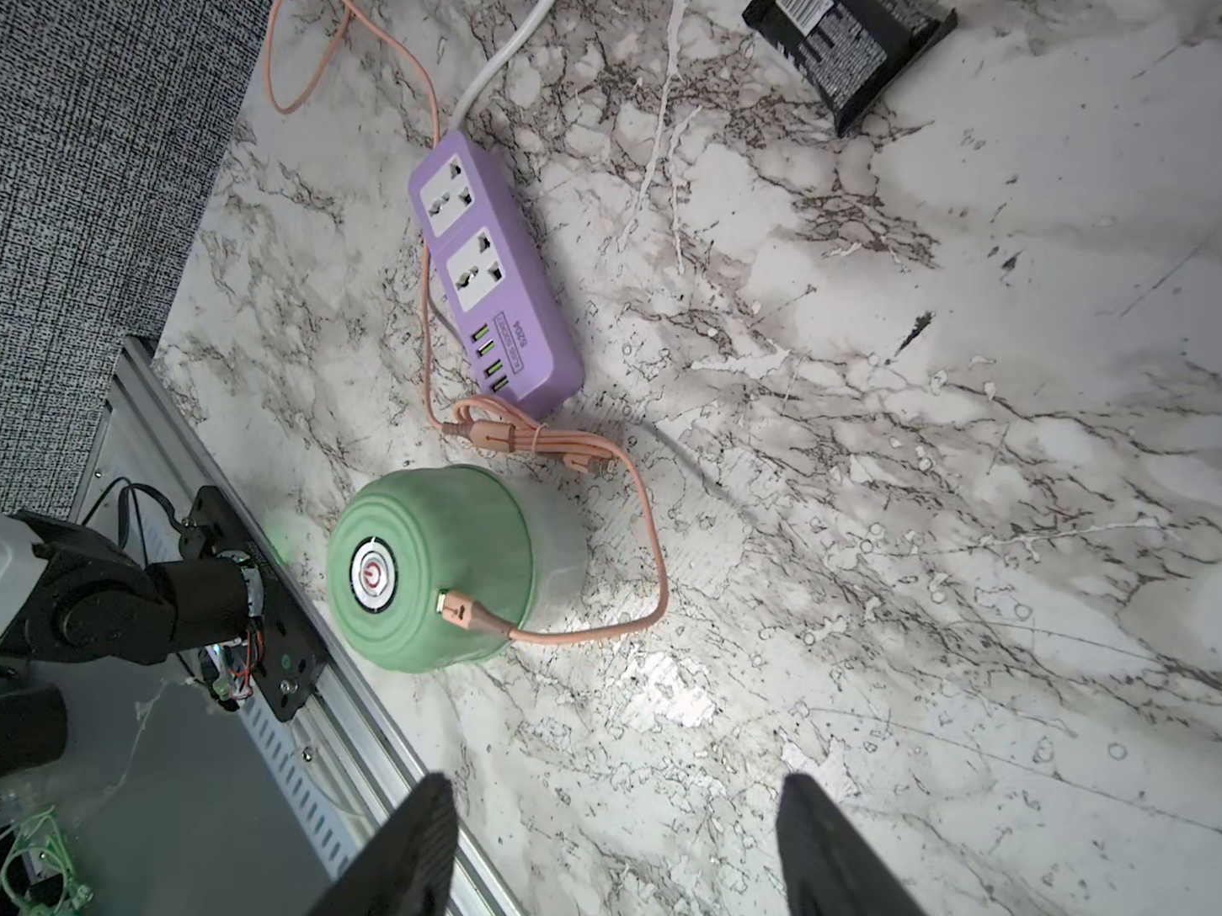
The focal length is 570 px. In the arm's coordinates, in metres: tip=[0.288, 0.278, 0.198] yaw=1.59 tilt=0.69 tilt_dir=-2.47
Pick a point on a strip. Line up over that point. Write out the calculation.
Strip: at (496, 279)
Spot straight below the gripper: (802, 632)
Offset right in the image ~ -0.158 m
Offset up in the image ~ 0.174 m
Image right, in the arm's axes = (cos(yaw), sin(yaw)) = (cos(1.59), sin(1.59)) = (-0.019, 1.000)
Image up, in the arm's axes = (-sin(yaw), cos(yaw)) = (-1.000, -0.019)
Move = offset right * image right + offset up * image up = -0.158 * (-0.019, 1.000) + 0.174 * (-1.000, -0.019) = (-0.171, -0.161) m
Target = tip + move = (0.288, 0.278) + (-0.171, -0.161) = (0.117, 0.117) m
Distance to move = sqrt((-0.171)**2 + (-0.161)**2) = 0.235 m
Already lined up (within 0.02 m)? 0.235 >= 0.02, so no
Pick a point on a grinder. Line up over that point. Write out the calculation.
Grinder: at (443, 567)
Spot straight below the gripper: (802, 632)
Offset right in the image ~ -0.118 m
Offset up in the image ~ 0.030 m
Image right, in the arm's axes = (cos(yaw), sin(yaw)) = (cos(1.59), sin(1.59)) = (-0.019, 1.000)
Image up, in the arm's axes = (-sin(yaw), cos(yaw)) = (-1.000, -0.019)
Move = offset right * image right + offset up * image up = -0.118 * (-0.019, 1.000) + 0.030 * (-1.000, -0.019) = (-0.028, -0.119) m
Target = tip + move = (0.288, 0.278) + (-0.028, -0.119) = (0.260, 0.159) m
Distance to move = sqrt((-0.028)**2 + (-0.119)**2) = 0.122 m
Already lined up (within 0.02 m)? 0.122 >= 0.02, so no
